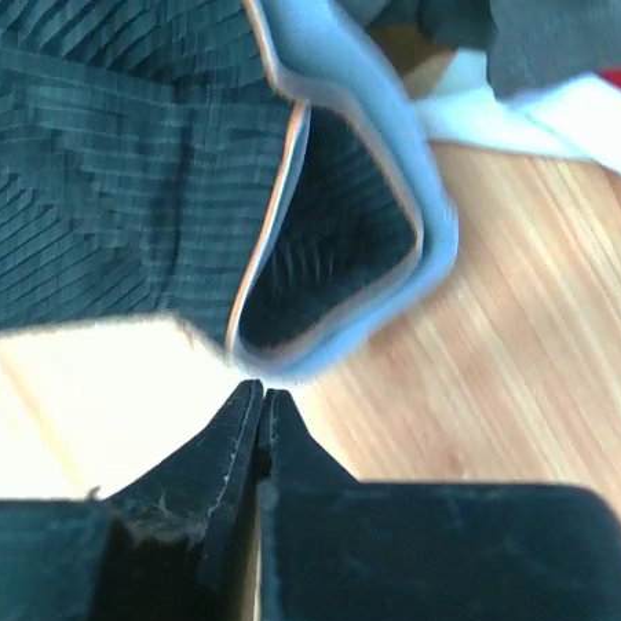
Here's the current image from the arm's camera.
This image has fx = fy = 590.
If a plan requires the underwear @ (3, 165) to be right of the gripper in the camera view, is that requirement met?
No
Which image half, right or left, should the arm drop a lid in so it shares a side with the underwear @ (3, 165)?
Left
Suppose another picture is butted against this photo's left edge. Is the grey garment @ (550, 40) nearer that shared border than the opposite edge?
No
